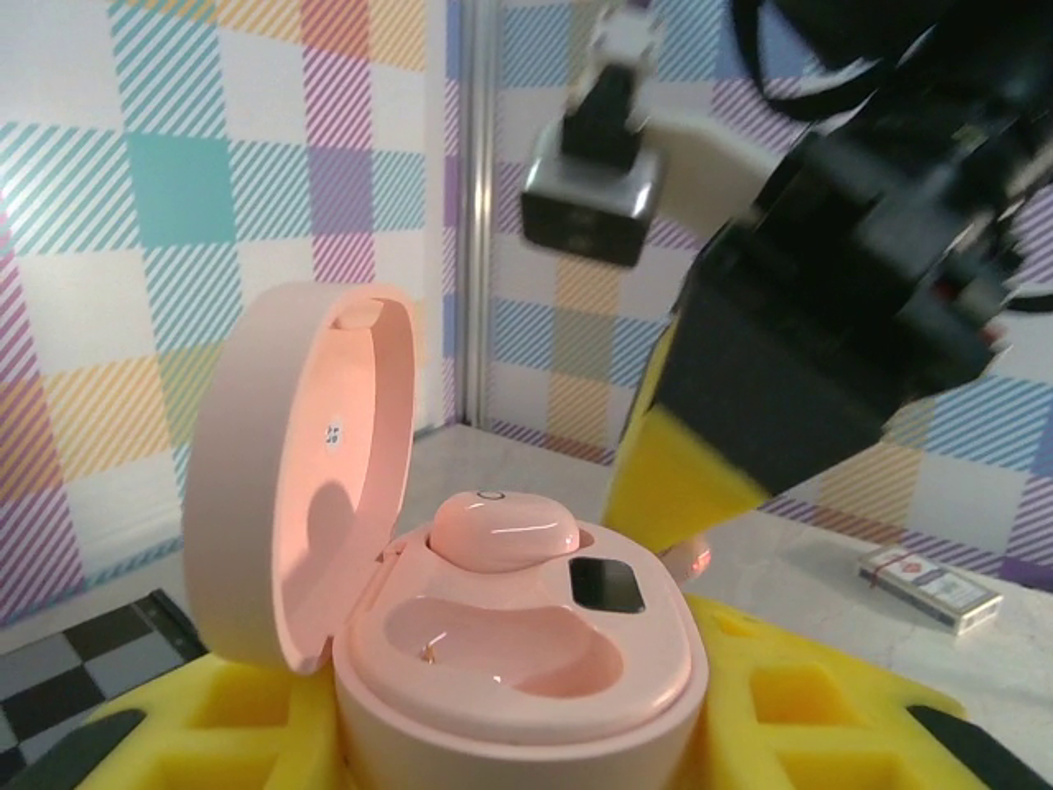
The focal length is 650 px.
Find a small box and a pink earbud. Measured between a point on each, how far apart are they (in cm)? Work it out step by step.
Small box: pixel (951, 599), depth ≈ 50.3 cm
Pink earbud: pixel (484, 530), depth ≈ 8.6 cm
Offset across the image ≈ 37.5 cm
Depth offset = 50.3 - 8.6 = 41.7 cm
Straight-line distance = √(offset across the image² + depth offset²) = √(37.5² + 41.7²) = 56.1 cm
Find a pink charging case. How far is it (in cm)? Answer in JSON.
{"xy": [440, 675], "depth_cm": 5.8}
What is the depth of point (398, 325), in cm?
9.4
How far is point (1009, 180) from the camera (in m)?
0.17
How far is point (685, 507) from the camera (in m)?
0.16
